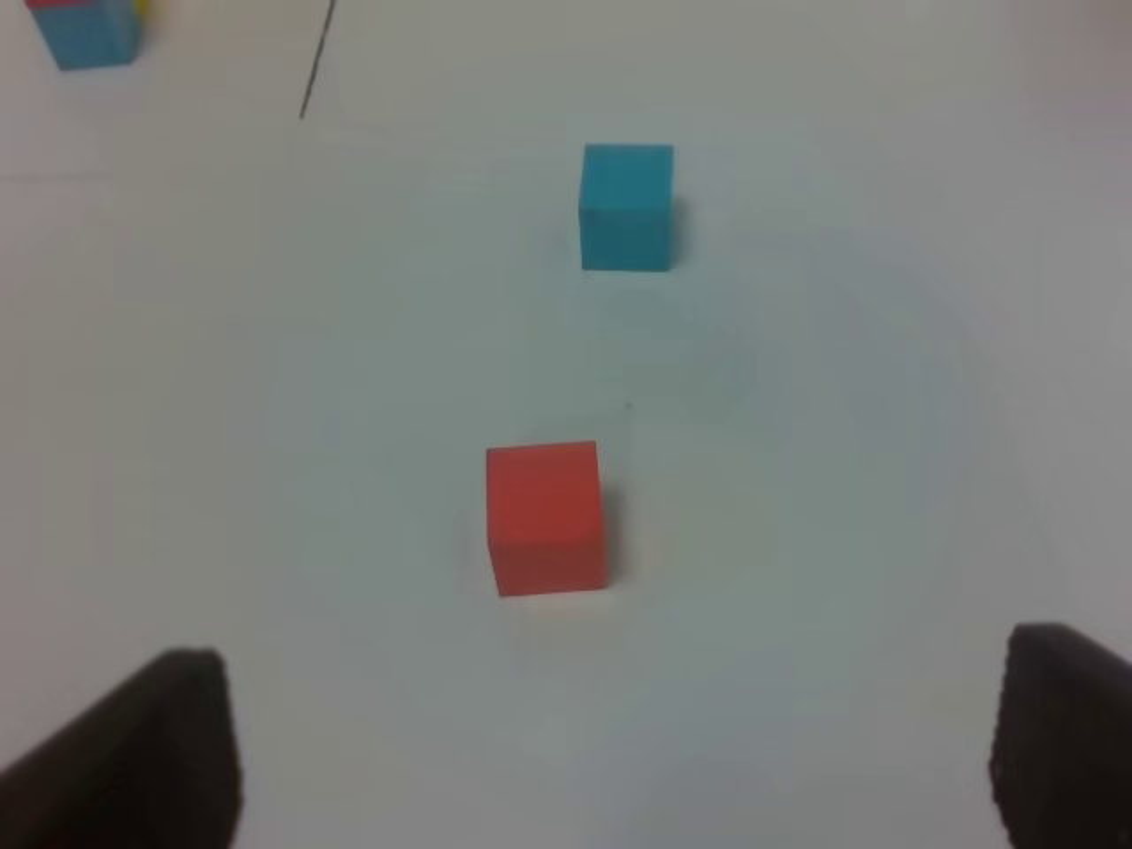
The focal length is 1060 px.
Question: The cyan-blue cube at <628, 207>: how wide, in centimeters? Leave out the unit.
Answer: 4.1

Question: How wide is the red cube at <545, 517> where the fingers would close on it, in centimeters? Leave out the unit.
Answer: 4.0

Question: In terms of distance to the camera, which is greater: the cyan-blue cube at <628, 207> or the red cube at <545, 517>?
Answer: cyan-blue cube

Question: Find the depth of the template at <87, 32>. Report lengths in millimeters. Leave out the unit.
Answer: 588

